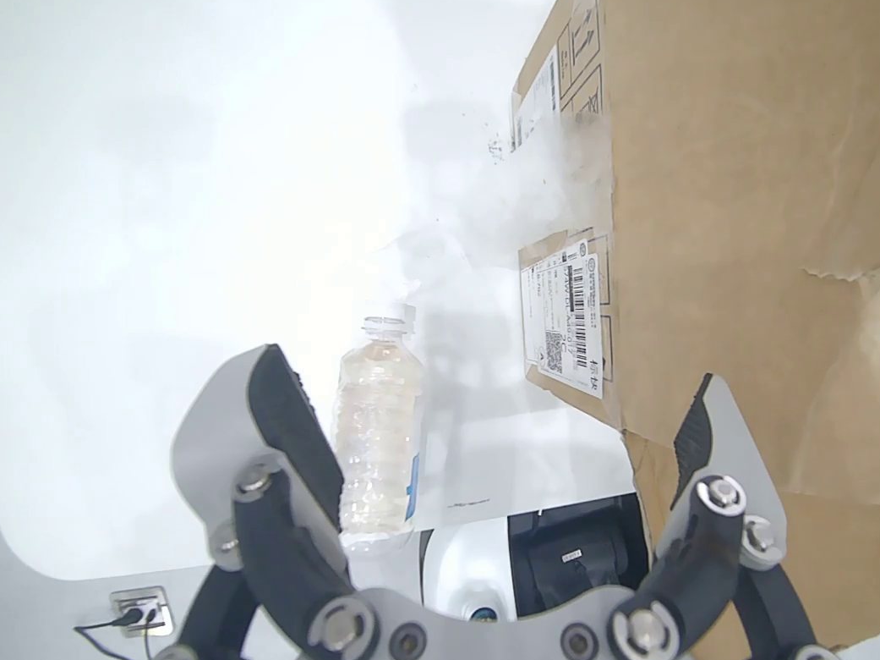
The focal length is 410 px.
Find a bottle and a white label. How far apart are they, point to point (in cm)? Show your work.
Bottle: at (376, 433), depth: about 33.2 cm
White label: at (560, 299), depth: about 26.2 cm
Offset across the image: about 17.2 cm
Depth offset = 33.2 - 26.2 = 7.0 cm
Total distance = sqrt(offset across the image^2 + depth offset^2) = sqrt(17.2^2 + 7.0^2) = 18.6 cm
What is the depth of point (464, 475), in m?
0.394
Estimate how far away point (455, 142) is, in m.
0.373
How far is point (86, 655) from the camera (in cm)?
85.3
